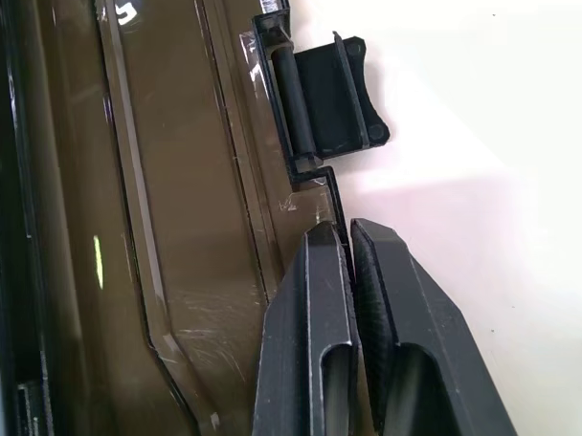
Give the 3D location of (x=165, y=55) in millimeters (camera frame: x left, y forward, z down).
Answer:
(34, 102, -45)

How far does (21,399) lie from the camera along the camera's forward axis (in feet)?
0.247

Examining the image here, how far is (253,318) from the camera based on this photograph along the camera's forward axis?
89 millimetres

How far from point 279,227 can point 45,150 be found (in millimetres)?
62

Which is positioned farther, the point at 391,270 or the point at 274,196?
the point at 274,196

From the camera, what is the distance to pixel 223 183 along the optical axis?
0.096 meters

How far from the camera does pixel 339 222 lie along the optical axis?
91 mm

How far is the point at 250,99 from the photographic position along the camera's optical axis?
0.322 ft

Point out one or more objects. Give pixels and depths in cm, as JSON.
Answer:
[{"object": "black latch", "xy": [326, 93], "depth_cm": 9.4}]

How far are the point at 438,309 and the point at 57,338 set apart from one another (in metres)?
0.080

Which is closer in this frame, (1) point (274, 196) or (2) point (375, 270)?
(2) point (375, 270)

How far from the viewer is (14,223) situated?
3.42 inches

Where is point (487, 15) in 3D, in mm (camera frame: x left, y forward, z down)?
(-60, 113, -62)

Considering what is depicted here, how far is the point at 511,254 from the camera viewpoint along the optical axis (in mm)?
101

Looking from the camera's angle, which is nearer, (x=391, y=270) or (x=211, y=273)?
(x=391, y=270)

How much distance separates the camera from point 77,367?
0.083 meters

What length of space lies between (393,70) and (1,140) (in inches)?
4.22
